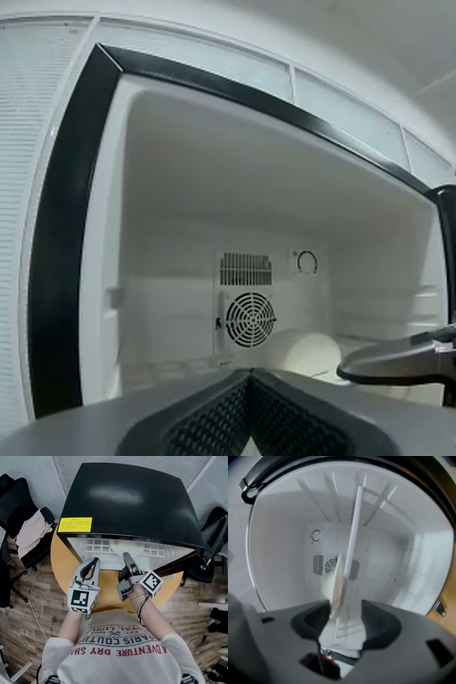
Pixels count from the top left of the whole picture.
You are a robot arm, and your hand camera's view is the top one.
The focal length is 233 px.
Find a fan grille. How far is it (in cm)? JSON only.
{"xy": [247, 318], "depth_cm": 32.4}
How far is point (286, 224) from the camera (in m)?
0.326
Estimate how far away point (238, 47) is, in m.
1.009
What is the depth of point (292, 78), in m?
1.122
